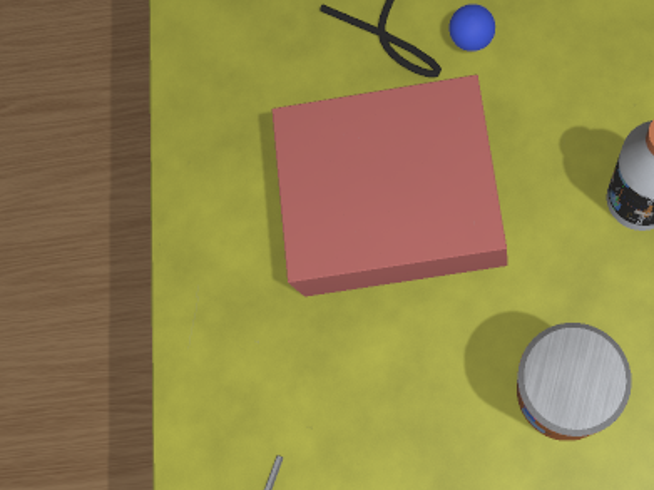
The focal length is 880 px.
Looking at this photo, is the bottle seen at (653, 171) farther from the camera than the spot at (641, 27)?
no
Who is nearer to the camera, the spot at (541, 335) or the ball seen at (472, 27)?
The spot at (541, 335) is nearer.
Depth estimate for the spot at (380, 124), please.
Approximately 69.0cm.
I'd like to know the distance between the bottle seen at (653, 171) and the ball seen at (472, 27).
Best guess: 21.6cm.
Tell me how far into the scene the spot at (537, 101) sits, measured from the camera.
73.1cm or so.
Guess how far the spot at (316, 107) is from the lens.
I'd say 70.4cm.
